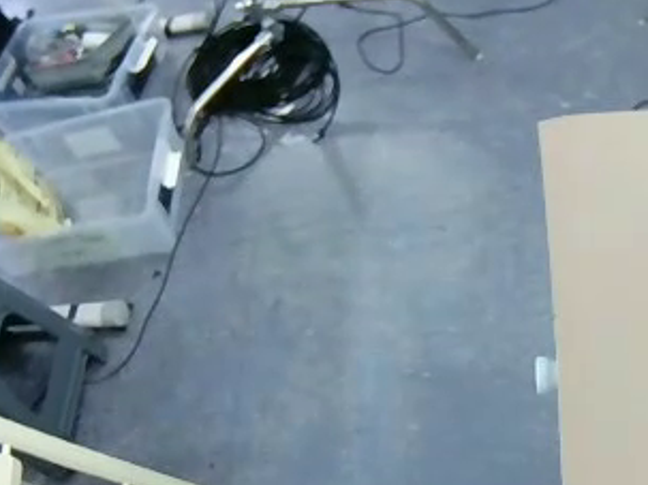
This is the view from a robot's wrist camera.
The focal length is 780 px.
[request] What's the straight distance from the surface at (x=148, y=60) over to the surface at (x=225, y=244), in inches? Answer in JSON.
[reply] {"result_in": 23.7}
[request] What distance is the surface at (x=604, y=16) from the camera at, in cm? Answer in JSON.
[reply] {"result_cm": 185.2}
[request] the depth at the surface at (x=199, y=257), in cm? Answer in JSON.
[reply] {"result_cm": 181.3}
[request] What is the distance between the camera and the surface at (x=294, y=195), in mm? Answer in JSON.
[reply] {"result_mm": 1816}
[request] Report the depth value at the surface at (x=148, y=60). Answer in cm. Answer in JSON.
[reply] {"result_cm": 203.7}
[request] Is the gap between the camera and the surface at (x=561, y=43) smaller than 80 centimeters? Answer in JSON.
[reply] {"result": false}
